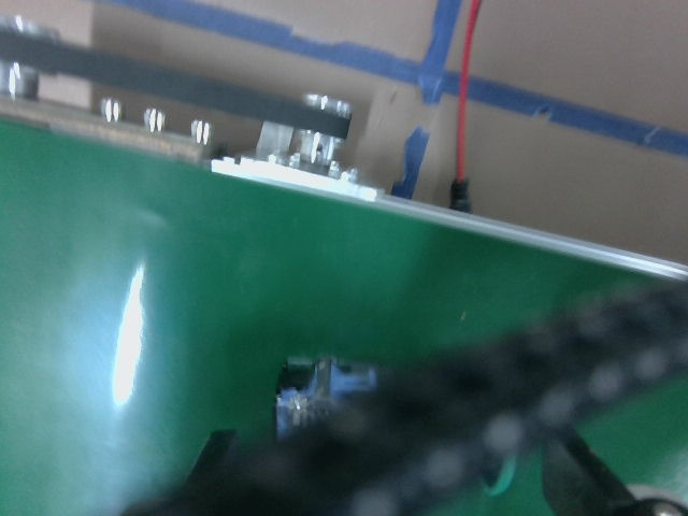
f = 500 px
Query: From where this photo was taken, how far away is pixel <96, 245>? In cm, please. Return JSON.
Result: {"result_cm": 16.3}
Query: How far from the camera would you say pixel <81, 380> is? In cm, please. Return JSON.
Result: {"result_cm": 17.5}
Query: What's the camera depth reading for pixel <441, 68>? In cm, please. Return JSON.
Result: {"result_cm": 22.2}
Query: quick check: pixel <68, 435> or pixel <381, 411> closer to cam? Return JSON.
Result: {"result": "pixel <381, 411>"}
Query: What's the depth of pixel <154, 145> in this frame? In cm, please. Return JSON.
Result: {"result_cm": 15.7}
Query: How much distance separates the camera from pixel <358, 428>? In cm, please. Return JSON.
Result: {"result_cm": 8.6}
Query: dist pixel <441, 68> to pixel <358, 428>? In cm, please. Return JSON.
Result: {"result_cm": 18.2}
